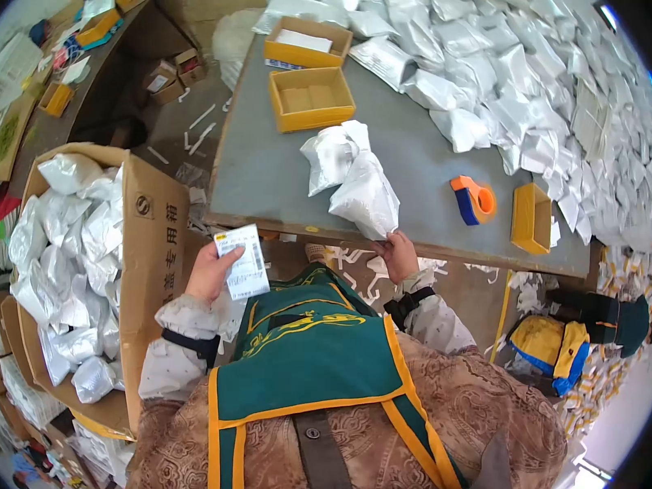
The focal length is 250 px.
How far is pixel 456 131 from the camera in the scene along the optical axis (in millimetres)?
602

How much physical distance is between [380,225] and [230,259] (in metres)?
0.306

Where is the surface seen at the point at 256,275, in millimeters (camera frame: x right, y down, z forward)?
(-126, 57, 444)

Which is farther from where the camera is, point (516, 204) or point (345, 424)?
point (516, 204)

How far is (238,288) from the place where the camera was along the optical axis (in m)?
0.444

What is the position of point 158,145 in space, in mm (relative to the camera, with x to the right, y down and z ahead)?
(-1059, -644, 1240)

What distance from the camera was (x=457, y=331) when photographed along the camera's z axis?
374 millimetres

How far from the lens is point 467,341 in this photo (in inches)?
14.15

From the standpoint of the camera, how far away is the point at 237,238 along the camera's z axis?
0.419 metres

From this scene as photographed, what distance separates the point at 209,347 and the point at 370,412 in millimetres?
320

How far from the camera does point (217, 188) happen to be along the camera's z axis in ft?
1.880

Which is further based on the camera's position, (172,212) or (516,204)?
(516,204)

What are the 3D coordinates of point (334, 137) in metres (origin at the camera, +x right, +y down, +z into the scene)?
(0.022, -0.241, 0.529)

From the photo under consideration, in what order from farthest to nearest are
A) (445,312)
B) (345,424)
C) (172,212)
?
(172,212) → (445,312) → (345,424)

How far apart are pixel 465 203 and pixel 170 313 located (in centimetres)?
77.3

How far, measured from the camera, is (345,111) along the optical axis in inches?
23.61

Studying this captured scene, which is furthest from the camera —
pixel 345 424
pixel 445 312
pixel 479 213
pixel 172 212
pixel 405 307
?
pixel 479 213

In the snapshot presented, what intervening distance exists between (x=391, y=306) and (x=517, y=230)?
0.623 m

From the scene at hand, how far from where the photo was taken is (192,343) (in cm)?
34.4

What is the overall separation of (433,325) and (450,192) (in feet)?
1.464

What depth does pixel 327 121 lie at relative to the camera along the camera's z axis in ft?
1.976

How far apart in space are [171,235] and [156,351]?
362mm

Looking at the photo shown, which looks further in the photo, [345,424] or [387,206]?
[387,206]
